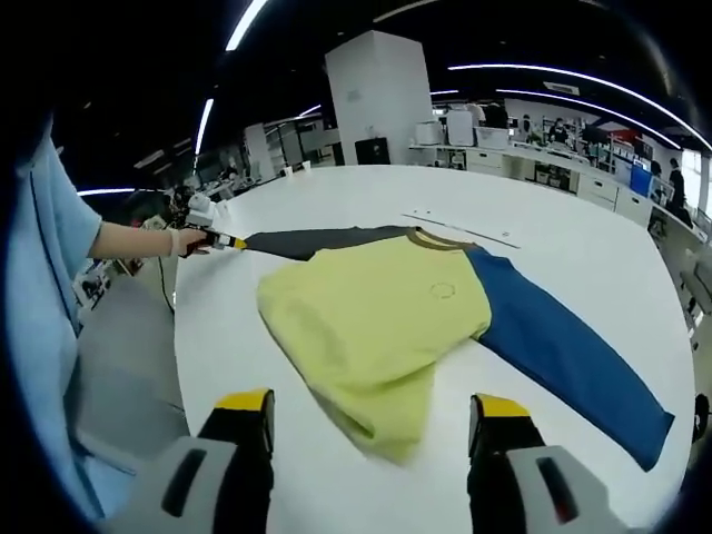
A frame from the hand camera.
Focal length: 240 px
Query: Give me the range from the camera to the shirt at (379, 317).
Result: ~277 millimeters
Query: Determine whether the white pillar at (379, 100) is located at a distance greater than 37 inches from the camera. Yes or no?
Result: Yes
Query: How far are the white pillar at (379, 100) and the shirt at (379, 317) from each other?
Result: ~2960 millimeters
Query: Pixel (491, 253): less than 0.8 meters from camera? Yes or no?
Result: Yes
